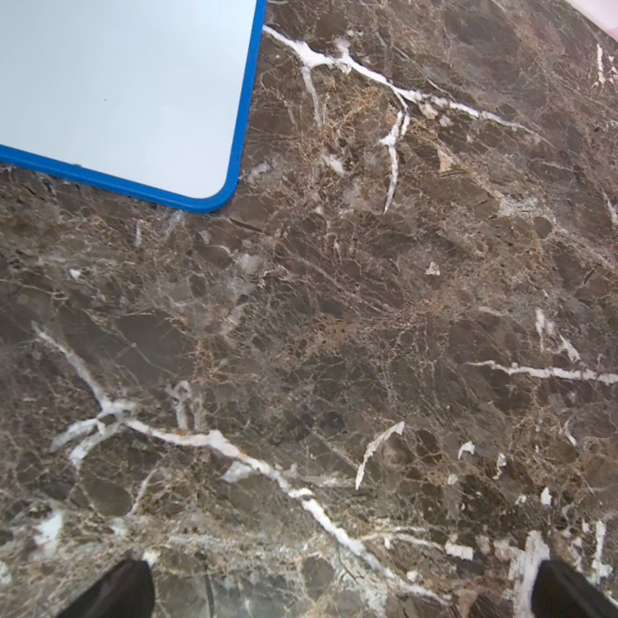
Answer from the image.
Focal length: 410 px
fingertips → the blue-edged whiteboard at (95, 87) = 23.2 centimetres.
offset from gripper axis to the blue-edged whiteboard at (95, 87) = 11.9 centimetres to the left, then 10.6 centimetres up.
